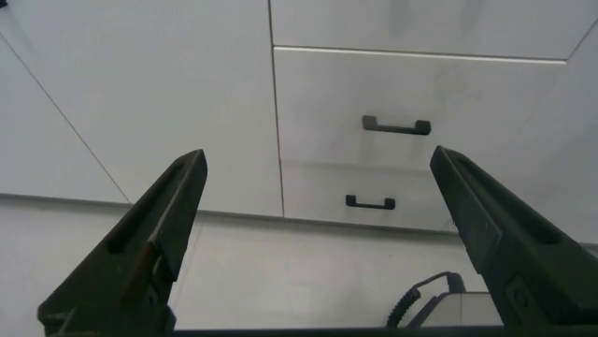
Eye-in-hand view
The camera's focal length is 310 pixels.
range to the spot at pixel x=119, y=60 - 42 centimeters
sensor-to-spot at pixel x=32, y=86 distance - 47 centimeters
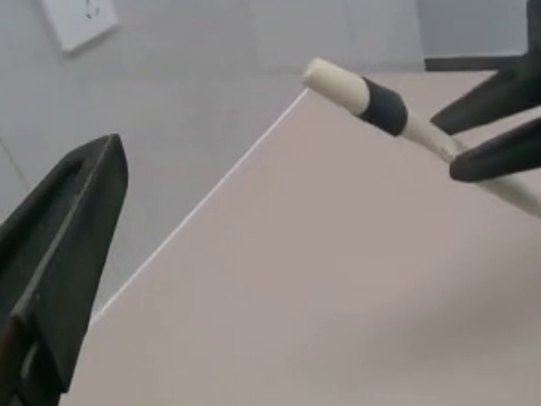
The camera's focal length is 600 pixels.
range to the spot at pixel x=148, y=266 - 71 centimeters
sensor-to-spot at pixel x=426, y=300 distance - 55 centimeters
